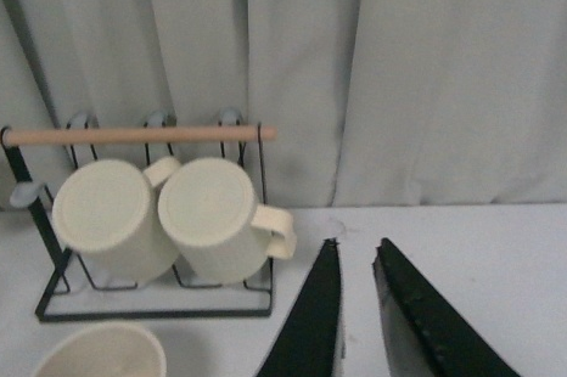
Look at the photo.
open gripper how much for the cup at (225, 234), in meters? Digits only.
0.076

Give the depth of the cup at (225, 234) relative to the camera. (in meters) Digits only.
0.357

